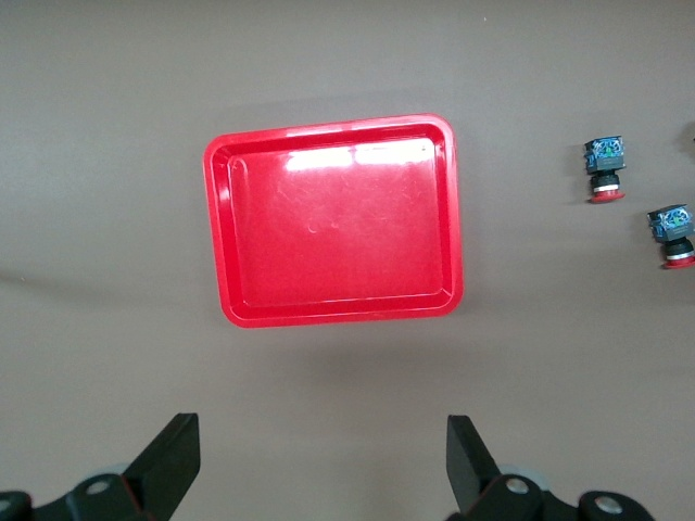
To be level with the red tray at [337, 315], the gripper must still advance 41.4 centimeters.
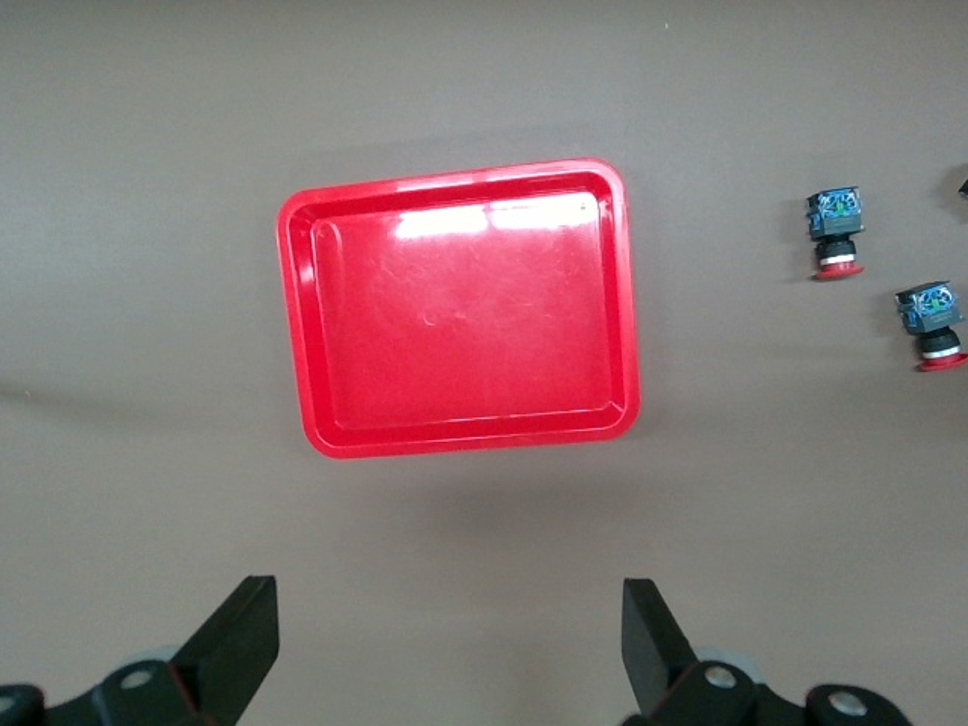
To be level with the red tray at [454, 325], the gripper must still advance 43.3 centimeters.
